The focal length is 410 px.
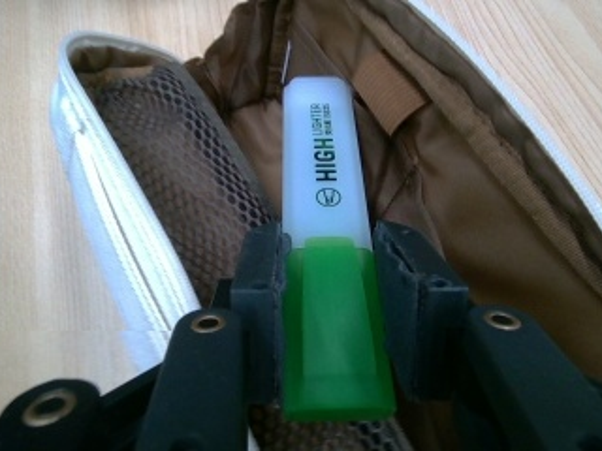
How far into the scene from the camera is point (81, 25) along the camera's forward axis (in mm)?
247

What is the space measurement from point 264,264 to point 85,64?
0.398 ft

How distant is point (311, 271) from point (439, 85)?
6.9 cm

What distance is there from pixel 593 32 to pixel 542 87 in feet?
0.193

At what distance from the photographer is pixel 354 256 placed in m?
0.095

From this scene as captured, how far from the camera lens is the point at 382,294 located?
0.289 feet

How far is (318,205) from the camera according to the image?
0.109m

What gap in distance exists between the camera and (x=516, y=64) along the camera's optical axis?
0.804 ft

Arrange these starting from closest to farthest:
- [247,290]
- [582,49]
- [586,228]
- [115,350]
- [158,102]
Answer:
1. [247,290]
2. [586,228]
3. [158,102]
4. [115,350]
5. [582,49]

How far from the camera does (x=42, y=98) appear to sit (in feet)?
0.748

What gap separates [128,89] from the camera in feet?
0.508

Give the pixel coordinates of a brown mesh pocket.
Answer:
(177, 188)

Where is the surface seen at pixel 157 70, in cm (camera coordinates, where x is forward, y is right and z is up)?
(16.4, -5.8, 6.3)

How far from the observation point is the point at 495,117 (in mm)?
106

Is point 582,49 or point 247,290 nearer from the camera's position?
point 247,290

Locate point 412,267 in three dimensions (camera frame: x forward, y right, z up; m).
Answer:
(0.077, 0.021, -0.008)

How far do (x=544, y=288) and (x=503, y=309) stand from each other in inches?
2.00

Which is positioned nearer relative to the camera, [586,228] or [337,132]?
[586,228]
